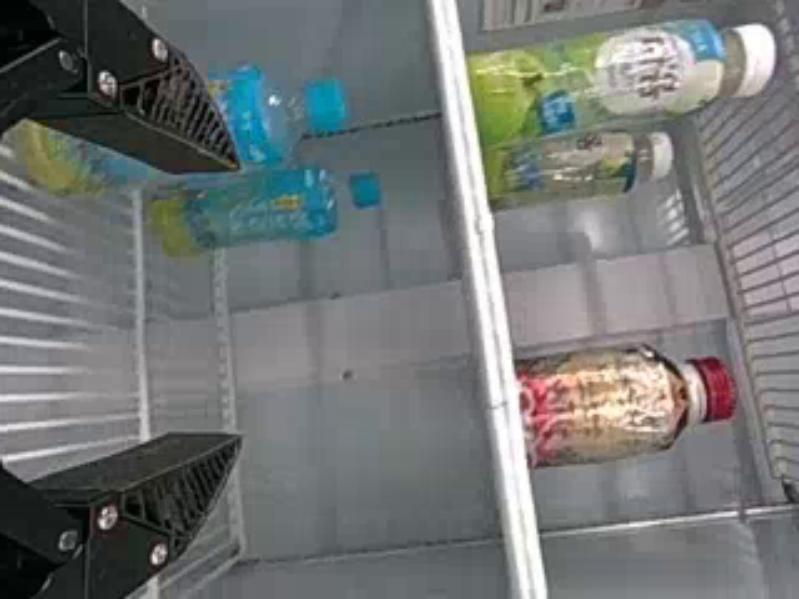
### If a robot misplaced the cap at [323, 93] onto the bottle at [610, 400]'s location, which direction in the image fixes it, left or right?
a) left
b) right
a)

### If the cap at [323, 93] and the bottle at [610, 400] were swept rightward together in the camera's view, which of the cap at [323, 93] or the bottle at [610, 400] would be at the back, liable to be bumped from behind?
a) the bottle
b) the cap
b)

